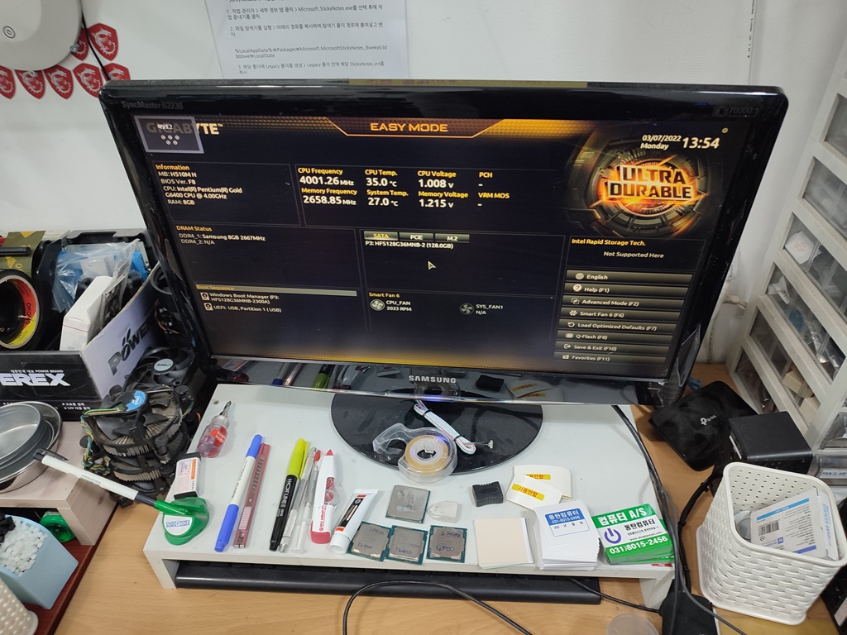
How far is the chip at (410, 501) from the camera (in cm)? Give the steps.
Edges: (389, 500), (427, 507)
Real span parallel to the image plane ≈ 4.1 cm
Apparent span = √((427 - 389)² + (507 - 500)²) = 39 px
Focal length ≈ 590 px
Distance from the camera = focal length · real span / apparent span = 590 · 4.1 / 39 = 62.0 cm
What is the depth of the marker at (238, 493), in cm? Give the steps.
Edges: (258, 434), (219, 552)
Real span parallel to the image plane ≈ 13.7 cm
Apparent span = √((258 - 219)² + (552 - 434)²) = 124 px
Distance from the camera = focal length · real span / apparent span = 590 · 13.7 / 124 = 65.2 cm
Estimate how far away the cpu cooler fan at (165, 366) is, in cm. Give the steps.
Edges: (135, 367), (196, 368)
Real span parallel to the image plane ≈ 9.0 cm
Apparent span = √((196 - 135)² + (368 - 367)²) = 61 px
Distance from the camera = focal length · real span / apparent span = 590 · 9.0 / 61 = 87.0 cm
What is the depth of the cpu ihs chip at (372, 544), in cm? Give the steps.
Edges: (353, 537), (387, 545)
Real span parallel to the image plane ≈ 3.5 cm
Apparent span = √((387 - 353)² + (545 - 537)²) = 35 px
Distance from the camera = focal length · real span / apparent span = 590 · 3.5 / 35 = 59.0 cm
